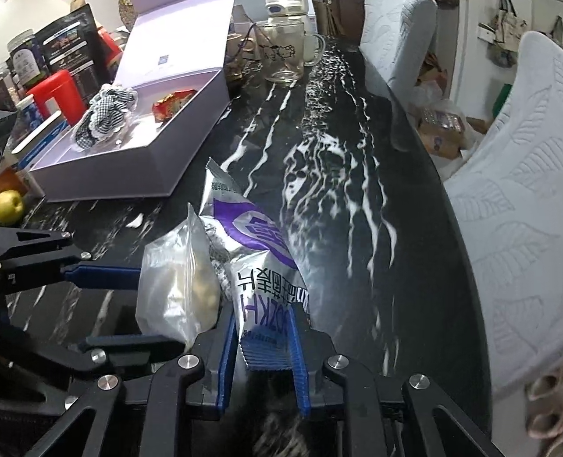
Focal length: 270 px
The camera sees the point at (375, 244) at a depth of 0.19 m.
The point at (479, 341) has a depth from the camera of 0.13 m.
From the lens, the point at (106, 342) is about 0.09 m away.
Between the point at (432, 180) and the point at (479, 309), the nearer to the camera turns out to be the point at (479, 309).
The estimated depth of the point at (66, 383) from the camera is 0.07 m.
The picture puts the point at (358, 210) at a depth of 0.21 m.
